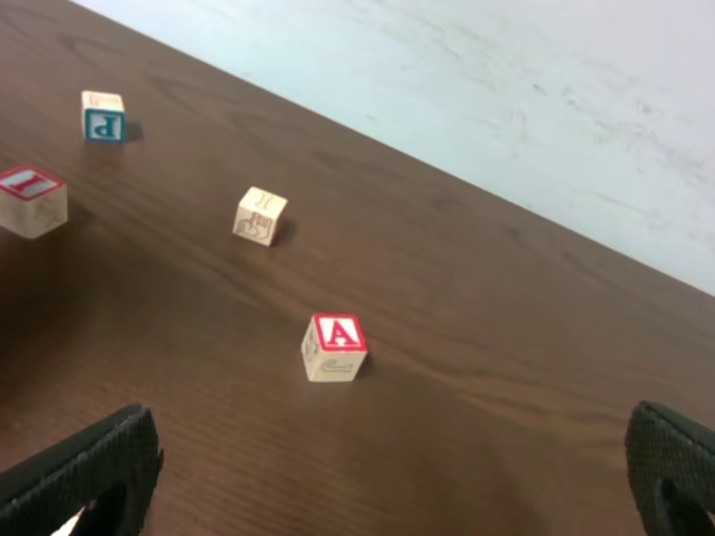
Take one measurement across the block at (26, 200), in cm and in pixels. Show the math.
Real span ≈ 4.5 cm
Opposite edges: (25, 167), (28, 238)
Span in pixels = √((28 - 25)² + (238 - 167)²) = 71 px
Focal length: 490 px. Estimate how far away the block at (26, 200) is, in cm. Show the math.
Depth = focal length × real span / span in pixels = 490 × 4.5 / 71 = 31.1 cm
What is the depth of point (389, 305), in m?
0.377
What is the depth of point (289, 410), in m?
0.277
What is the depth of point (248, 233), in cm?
37.0
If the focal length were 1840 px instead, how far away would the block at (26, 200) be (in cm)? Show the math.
Depth = focal length × real span / span in pixels = 1840 × 4.5 / 71 = 116.6 cm
